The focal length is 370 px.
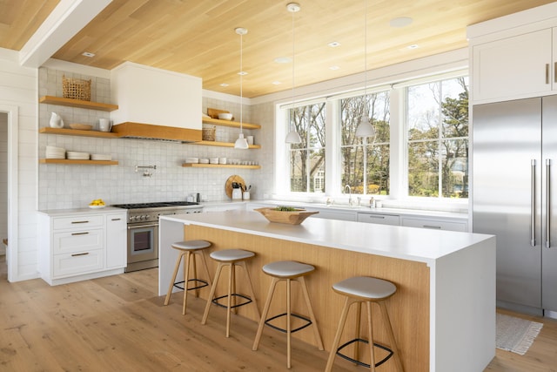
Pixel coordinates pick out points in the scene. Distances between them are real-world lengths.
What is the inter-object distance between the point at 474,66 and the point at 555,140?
1.05m

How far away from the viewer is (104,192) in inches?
207

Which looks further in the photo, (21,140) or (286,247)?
(21,140)

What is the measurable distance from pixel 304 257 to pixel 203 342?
3.38 ft

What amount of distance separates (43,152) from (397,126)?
472cm

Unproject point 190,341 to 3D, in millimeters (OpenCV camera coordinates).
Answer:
(-693, 1222, 2912)

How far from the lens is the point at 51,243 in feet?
14.3

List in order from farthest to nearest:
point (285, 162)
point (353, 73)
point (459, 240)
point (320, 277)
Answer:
point (285, 162) → point (353, 73) → point (320, 277) → point (459, 240)

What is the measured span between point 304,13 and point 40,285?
4270 mm

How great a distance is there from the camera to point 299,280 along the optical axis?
276 centimetres

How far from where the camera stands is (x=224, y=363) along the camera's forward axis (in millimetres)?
2572

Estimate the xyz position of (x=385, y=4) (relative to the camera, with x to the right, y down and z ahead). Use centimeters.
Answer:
(94, -160, 328)

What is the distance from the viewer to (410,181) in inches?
203

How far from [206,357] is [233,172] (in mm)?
4571

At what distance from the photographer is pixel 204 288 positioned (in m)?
4.01

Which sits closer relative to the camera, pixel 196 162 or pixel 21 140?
pixel 21 140

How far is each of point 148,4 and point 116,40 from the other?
1079 millimetres

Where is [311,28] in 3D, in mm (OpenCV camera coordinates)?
(334, -1613, 3801)

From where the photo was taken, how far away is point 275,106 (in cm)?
675

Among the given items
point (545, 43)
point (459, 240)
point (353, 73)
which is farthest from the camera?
point (353, 73)

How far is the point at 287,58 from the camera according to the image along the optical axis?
4.75m

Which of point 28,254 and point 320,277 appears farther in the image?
point 28,254

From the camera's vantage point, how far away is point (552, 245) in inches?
133
